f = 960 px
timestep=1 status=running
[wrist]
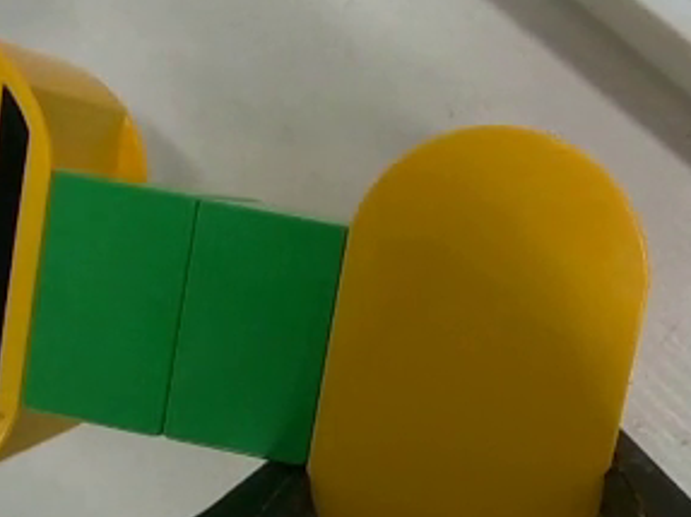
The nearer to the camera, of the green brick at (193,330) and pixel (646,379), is the green brick at (193,330).
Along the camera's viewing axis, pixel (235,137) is 19.9 cm out.
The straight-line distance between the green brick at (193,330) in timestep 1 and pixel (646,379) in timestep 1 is 9.0 cm.
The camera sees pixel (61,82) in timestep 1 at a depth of 13.3 cm.
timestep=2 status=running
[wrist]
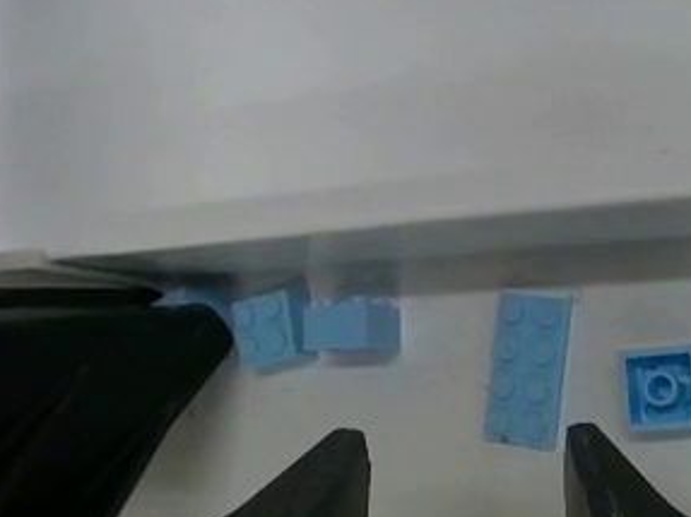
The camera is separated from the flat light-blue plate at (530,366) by 19.7 cm.
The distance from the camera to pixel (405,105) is 22.0 cm.
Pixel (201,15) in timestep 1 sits 20.1 cm from the camera.
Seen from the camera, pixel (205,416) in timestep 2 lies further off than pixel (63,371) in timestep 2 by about 4.5 cm.
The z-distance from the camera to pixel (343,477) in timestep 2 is 12.5 cm.
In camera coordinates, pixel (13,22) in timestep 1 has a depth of 21.5 cm.
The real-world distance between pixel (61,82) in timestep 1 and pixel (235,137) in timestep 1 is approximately 6.8 cm.
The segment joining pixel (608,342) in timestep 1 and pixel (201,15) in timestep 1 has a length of 12.2 cm.
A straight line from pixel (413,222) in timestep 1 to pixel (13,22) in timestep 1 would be 13.3 cm long.
